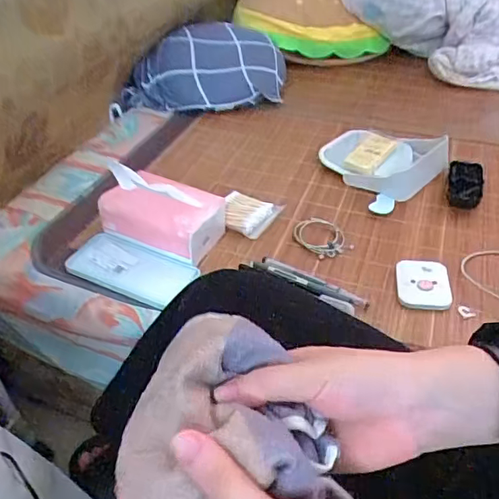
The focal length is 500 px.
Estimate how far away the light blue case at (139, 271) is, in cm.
63.8
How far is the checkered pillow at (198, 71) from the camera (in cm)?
101.4
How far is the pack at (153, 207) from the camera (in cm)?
66.5
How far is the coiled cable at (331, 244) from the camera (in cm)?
71.1
